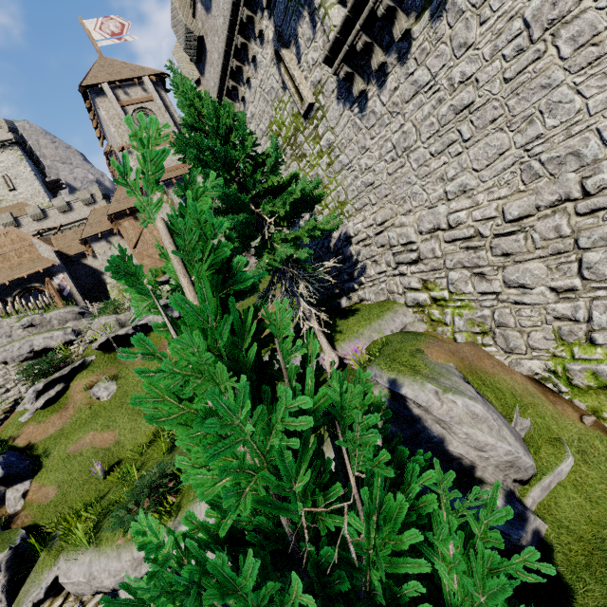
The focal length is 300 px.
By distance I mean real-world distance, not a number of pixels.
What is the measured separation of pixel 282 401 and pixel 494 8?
806cm

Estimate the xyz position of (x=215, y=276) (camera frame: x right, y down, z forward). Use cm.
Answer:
(-39, -12, 136)

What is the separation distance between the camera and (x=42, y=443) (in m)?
13.1

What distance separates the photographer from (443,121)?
7.13 meters

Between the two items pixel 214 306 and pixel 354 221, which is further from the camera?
pixel 354 221

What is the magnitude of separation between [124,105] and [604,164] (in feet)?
106

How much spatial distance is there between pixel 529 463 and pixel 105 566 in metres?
9.98

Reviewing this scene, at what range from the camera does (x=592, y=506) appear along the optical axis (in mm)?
5367

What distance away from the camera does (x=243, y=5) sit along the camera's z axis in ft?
33.3

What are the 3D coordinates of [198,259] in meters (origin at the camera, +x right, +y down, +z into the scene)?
(-0.47, -0.20, 1.37)

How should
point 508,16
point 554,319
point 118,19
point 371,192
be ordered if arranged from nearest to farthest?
point 508,16 < point 554,319 < point 371,192 < point 118,19

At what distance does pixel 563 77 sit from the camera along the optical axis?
5.22 m

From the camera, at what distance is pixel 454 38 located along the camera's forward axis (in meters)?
6.20

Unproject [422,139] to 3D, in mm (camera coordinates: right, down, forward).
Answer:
(3035, -4171, 7738)

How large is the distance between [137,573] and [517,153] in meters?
13.0

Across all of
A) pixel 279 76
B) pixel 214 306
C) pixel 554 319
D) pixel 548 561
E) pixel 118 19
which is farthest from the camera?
pixel 118 19

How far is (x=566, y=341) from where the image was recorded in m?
6.48

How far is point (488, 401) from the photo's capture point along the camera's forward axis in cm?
623

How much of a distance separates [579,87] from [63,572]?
632 inches

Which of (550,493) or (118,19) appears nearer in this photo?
(550,493)

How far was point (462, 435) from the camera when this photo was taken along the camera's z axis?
5.45m

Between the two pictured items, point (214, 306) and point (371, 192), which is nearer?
point (214, 306)

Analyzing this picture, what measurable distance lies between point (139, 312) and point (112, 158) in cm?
68
